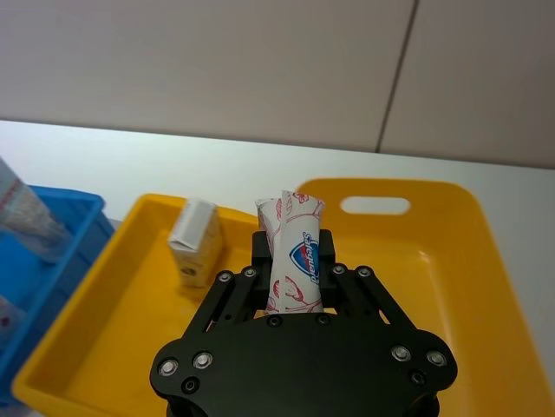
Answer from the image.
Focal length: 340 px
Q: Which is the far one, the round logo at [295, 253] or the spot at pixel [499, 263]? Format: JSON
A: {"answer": "spot at pixel [499, 263]"}
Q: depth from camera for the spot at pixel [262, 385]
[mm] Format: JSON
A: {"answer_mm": 98}
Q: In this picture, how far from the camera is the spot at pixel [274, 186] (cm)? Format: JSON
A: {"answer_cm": 53.2}
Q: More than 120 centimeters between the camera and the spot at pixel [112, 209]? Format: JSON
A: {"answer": false}
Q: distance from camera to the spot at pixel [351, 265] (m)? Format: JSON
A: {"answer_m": 0.446}
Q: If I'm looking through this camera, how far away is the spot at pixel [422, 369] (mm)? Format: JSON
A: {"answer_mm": 102}
